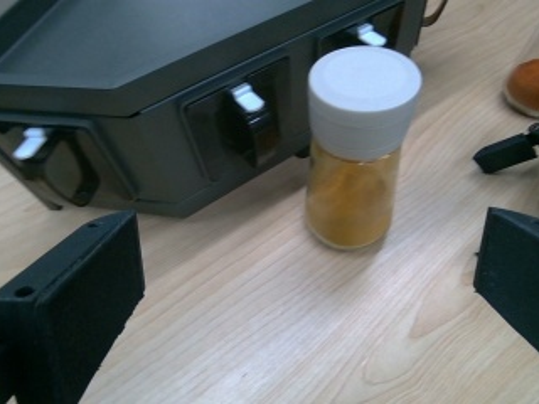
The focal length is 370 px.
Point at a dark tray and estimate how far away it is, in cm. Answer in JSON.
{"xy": [122, 86], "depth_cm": 18.9}
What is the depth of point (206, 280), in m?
0.273
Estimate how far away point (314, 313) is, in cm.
25.1
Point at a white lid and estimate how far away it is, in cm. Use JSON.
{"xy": [362, 95], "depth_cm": 16.7}
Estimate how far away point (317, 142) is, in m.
0.203
